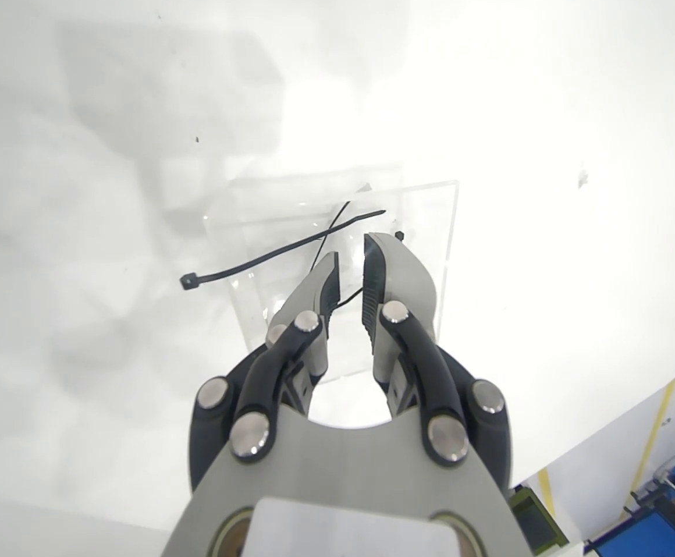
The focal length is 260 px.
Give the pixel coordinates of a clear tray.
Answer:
(439, 220)

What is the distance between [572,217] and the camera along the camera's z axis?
0.577 feet

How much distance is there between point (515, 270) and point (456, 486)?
0.595 ft

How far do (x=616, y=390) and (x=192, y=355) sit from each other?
0.523m

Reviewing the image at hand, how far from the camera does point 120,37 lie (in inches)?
3.33

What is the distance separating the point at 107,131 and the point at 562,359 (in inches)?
15.70

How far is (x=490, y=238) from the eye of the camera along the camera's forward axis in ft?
0.552

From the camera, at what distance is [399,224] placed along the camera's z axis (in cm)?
14.7

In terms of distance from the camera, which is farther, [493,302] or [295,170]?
[493,302]

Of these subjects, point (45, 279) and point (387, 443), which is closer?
point (387, 443)

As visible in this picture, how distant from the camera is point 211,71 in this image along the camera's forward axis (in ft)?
0.308

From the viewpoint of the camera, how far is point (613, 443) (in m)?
2.636

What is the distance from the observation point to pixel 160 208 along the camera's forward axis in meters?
0.116

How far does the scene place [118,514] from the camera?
22.2 centimetres

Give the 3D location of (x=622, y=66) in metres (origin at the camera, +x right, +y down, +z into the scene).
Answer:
(0.162, -0.120, 0.126)

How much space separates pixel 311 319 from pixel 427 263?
107 mm

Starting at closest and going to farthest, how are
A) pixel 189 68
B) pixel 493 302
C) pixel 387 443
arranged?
pixel 387 443 < pixel 189 68 < pixel 493 302

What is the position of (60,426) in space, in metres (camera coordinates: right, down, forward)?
(-0.157, 0.083, 0.167)
